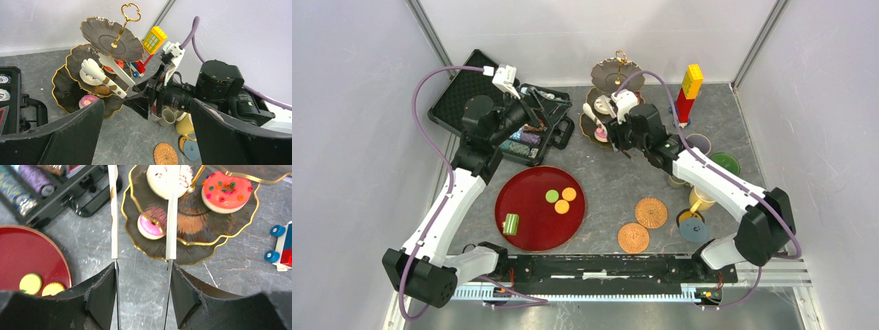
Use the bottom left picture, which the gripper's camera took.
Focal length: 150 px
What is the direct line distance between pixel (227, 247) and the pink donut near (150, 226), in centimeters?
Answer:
19.5 cm.
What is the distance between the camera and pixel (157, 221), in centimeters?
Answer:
22.1 cm.
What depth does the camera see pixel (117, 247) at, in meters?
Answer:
0.129 m.
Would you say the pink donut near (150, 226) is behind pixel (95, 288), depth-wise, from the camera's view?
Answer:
Yes.
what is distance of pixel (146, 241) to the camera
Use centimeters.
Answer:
32.7 cm.
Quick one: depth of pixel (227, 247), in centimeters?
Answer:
35.4 cm.
